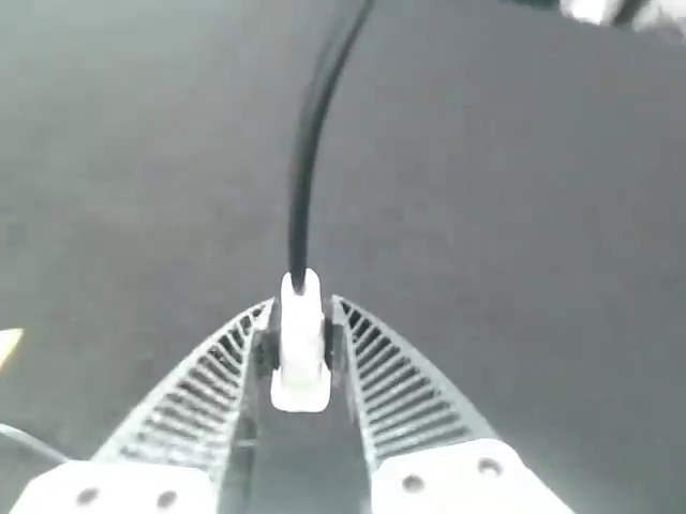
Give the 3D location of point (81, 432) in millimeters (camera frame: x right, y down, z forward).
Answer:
(-121, 78, 217)

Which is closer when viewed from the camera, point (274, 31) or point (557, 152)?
point (557, 152)

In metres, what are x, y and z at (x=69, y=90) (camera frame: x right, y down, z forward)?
(-0.193, -0.113, 0.329)

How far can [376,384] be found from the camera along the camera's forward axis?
0.321 ft

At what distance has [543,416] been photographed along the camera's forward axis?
0.685 feet

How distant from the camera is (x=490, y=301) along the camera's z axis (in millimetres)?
237

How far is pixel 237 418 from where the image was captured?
0.289 ft

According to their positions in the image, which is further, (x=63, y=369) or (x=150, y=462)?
(x=63, y=369)

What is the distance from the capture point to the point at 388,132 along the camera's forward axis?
11.68 inches

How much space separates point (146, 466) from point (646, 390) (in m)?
0.213

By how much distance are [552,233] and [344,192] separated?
0.375ft

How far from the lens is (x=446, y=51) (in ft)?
1.087

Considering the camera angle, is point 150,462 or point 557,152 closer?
point 150,462

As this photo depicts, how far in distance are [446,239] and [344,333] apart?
15.3 centimetres

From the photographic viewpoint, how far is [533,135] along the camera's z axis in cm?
28.9

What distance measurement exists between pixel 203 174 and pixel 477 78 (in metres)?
0.185

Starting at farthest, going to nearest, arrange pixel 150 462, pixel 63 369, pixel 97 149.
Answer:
pixel 97 149 > pixel 63 369 > pixel 150 462

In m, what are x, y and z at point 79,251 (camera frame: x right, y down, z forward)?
(-0.149, -0.003, 0.265)

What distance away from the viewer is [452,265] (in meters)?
0.248

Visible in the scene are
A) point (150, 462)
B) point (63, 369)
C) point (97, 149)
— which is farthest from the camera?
point (97, 149)

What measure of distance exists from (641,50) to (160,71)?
324 millimetres

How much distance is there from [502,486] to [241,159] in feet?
0.831

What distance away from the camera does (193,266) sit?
25.6 centimetres
